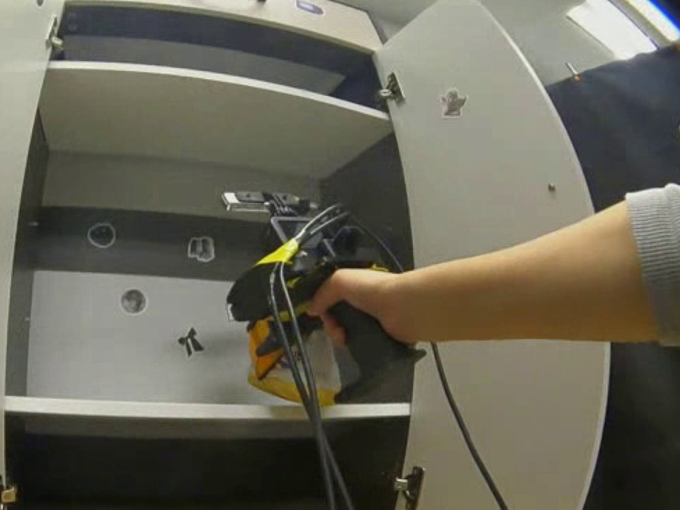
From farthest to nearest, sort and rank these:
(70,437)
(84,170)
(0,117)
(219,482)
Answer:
(84,170), (219,482), (70,437), (0,117)

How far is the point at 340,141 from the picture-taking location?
67.5 cm

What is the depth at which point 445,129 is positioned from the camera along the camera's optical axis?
50.5cm

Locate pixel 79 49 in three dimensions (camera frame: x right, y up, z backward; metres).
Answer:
(-0.348, 0.401, -0.558)

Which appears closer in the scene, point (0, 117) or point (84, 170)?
point (0, 117)

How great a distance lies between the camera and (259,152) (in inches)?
27.80

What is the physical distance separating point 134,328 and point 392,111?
526mm

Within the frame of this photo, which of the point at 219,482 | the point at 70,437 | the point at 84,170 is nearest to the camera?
the point at 70,437

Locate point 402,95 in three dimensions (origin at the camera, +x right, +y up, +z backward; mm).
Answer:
(106, 247, -579)

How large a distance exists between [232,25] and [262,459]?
0.730m

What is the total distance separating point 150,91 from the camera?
505mm

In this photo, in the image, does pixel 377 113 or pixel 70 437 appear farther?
pixel 377 113

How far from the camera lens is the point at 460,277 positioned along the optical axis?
27.7 cm

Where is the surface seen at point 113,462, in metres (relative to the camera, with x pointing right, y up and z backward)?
(-0.284, -0.307, -0.464)

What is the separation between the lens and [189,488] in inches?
20.06

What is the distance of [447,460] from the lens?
0.407 metres

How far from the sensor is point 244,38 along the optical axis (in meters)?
0.615

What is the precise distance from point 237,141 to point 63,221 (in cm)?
30.4

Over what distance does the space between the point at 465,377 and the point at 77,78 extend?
0.573 metres

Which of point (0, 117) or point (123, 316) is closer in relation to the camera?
point (0, 117)

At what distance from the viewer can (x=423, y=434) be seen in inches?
17.65

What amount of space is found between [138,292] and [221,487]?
1.168 feet

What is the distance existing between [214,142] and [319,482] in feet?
2.044
